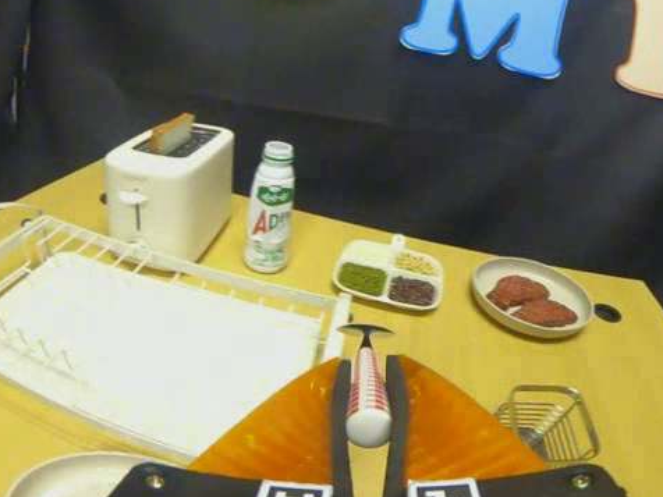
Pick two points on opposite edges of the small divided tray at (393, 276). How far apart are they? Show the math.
True size ≈ 15.9 cm
Edge pixels: (339, 257), (442, 281)
Size in pixels = √((442 − 339)² + (281 − 257)²) = 106 px
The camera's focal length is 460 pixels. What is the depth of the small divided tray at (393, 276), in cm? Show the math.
Distance = focal length × true size / size in pixels = 460 × 15.9 / 106 = 69.0 cm
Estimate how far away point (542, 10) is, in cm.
82.5
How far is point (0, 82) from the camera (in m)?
0.716
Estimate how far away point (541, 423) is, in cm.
40.2
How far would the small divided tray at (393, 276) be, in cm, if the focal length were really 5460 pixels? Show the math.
Distance = focal length × true size / size in pixels = 5460 × 15.9 / 106 = 819.0 cm
